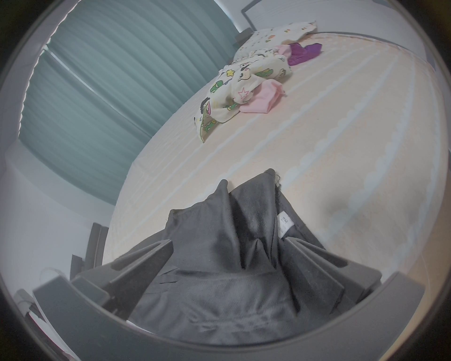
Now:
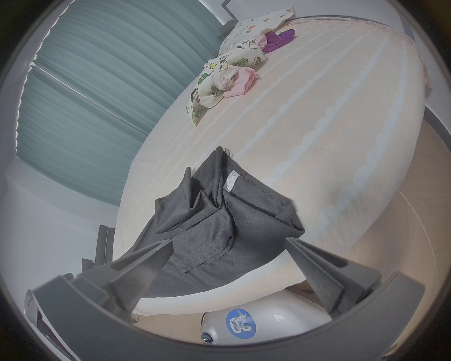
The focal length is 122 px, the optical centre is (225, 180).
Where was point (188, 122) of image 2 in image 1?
[194, 136]
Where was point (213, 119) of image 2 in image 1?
[225, 138]
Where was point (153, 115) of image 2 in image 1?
[159, 116]
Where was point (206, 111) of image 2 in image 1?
[217, 126]
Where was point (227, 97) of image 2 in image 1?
[243, 113]
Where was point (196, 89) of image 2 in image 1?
[208, 99]
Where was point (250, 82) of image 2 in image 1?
[274, 99]
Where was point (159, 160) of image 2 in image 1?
[158, 173]
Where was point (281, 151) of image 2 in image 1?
[320, 213]
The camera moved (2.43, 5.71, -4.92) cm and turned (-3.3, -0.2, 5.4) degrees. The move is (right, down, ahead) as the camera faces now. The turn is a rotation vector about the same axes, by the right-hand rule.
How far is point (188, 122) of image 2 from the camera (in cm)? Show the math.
Match in image 1: (194, 136)
Lens distortion: too large to triangulate
Estimated depth: about 42.3 cm
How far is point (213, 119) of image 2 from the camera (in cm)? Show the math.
Match in image 1: (225, 138)
Lens distortion: too large to triangulate
Estimated depth: about 30.9 cm
